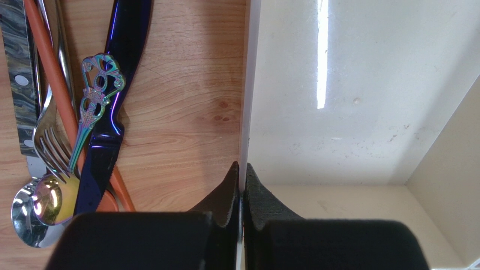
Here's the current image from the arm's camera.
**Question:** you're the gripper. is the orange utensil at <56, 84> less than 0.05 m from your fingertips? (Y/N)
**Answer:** N

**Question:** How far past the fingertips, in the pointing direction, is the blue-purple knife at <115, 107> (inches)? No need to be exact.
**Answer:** Something like 1 in.

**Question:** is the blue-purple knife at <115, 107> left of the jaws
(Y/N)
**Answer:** Y

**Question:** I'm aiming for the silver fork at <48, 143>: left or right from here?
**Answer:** My answer: left.

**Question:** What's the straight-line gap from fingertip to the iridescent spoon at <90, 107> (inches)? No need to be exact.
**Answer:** 4 in in a straight line.

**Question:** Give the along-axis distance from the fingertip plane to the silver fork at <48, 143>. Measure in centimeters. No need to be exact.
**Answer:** 2 cm along the approach axis.

